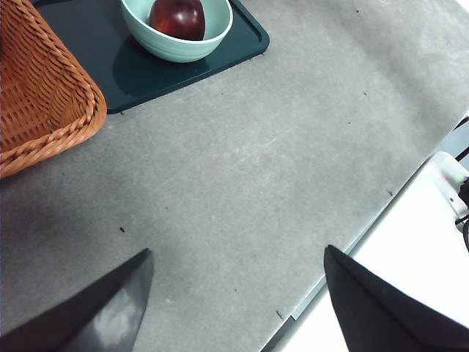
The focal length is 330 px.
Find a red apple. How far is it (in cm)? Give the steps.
Position in the image: (179, 18)
Edges: (149, 20), (204, 20)
Span in the image = 204 − 149 = 55 px
Physical span ≈ 5.9 cm
Depth = focal length × physical span / span in the image = 330 × 5.9 / 55 = 35.4 cm
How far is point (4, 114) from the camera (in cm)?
28.8
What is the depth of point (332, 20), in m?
0.551
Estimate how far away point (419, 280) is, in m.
0.373
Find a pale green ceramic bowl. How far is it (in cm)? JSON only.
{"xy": [173, 49], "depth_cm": 34.6}
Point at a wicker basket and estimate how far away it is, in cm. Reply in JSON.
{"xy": [53, 108], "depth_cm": 29.1}
